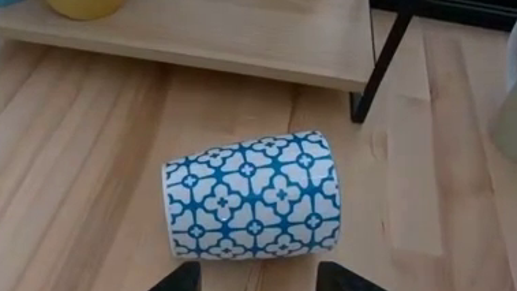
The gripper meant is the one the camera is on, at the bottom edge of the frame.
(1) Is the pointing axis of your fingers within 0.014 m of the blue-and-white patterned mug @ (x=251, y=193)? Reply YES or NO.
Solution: NO
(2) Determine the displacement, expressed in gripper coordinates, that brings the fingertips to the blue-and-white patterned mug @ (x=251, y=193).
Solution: right 0.005 m, down 0.026 m and forward 0.156 m
